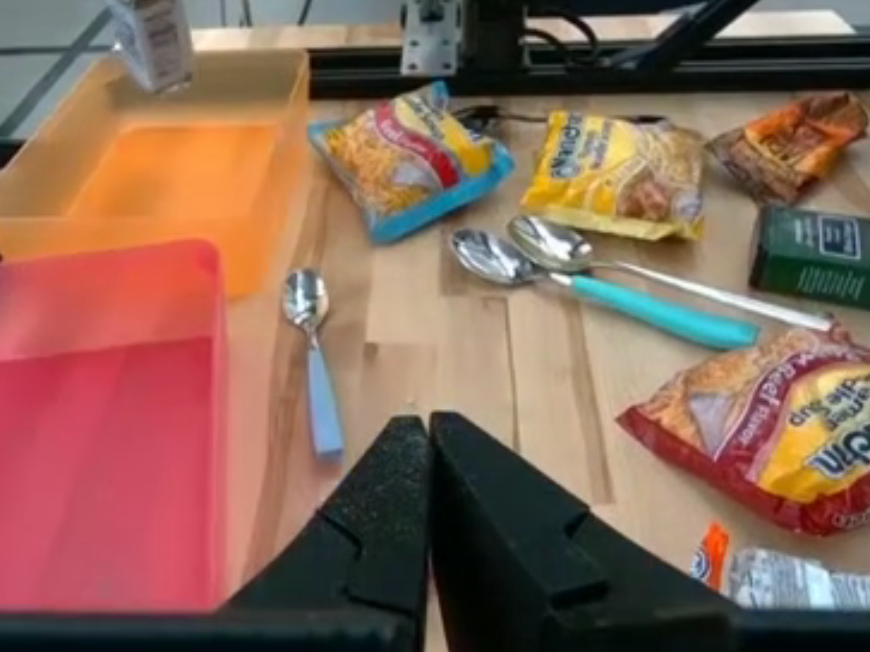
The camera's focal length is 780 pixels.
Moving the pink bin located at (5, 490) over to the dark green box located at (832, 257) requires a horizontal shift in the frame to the right.
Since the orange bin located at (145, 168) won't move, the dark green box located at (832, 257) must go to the left in the image to meet it.
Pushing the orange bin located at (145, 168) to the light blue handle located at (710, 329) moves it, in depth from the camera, closer
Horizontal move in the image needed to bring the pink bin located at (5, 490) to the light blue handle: right.
